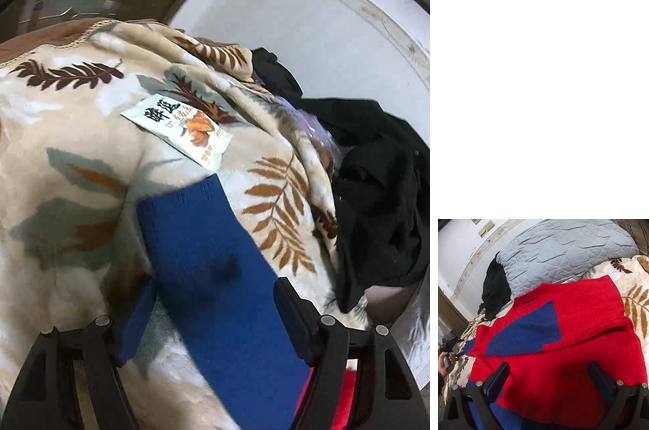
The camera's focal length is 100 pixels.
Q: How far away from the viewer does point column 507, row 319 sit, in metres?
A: 0.324
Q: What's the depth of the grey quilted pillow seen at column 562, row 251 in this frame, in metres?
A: 0.248
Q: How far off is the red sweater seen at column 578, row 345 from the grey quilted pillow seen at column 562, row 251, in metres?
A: 0.286
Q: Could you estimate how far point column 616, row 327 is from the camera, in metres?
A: 0.099
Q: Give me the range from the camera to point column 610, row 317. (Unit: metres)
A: 0.108
